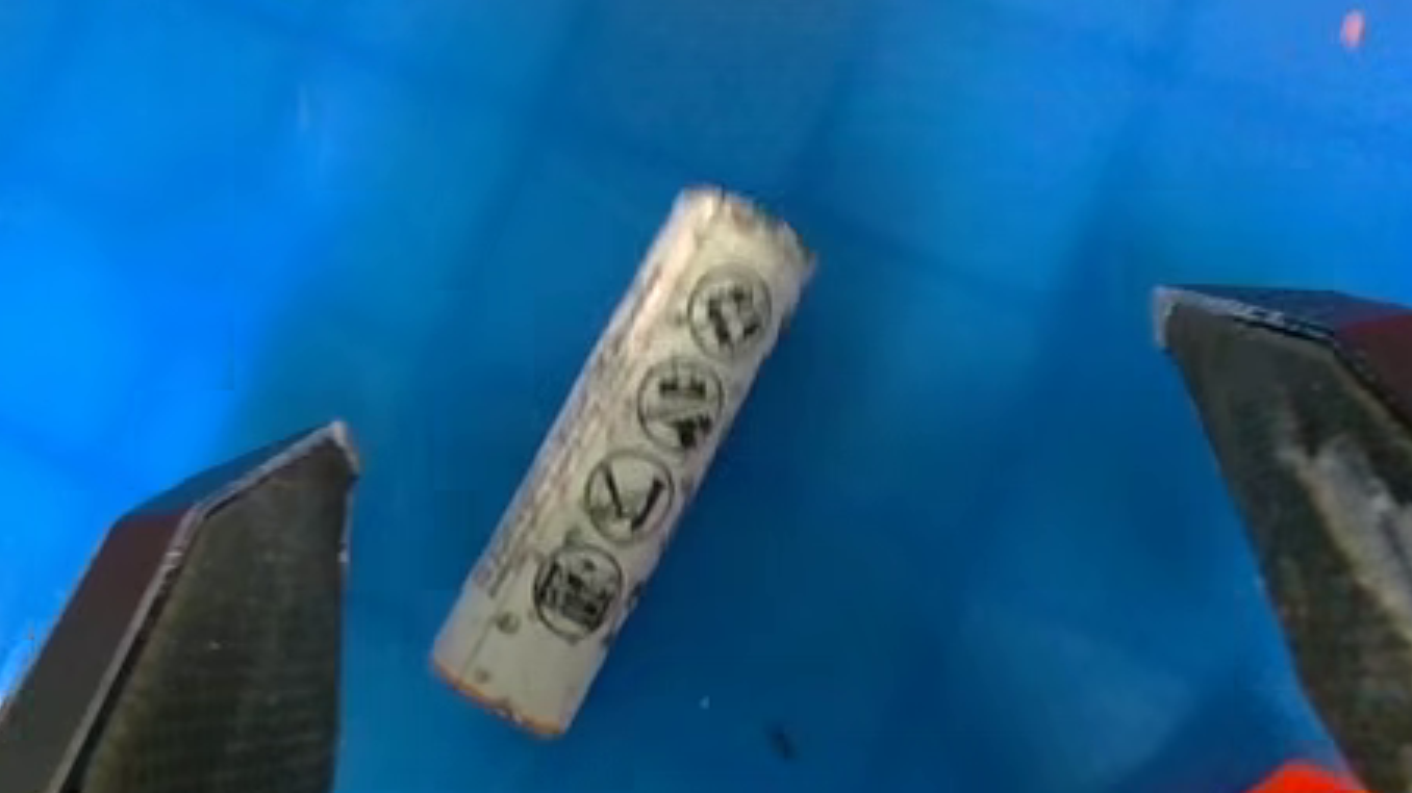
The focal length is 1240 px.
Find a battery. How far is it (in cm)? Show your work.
Position in the image: (645, 419)
Edges: (489, 708), (760, 209)
Apparent span = sqrt((760 - 489)^2 + (708 - 209)^2) = 568 px
Physical span ≈ 5.3 cm
Depth = focal length * physical span / apparent span = 1240 * 5.3 / 568 = 11.6 cm
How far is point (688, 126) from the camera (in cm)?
13.0
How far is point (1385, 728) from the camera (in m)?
0.076
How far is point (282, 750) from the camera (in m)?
0.085
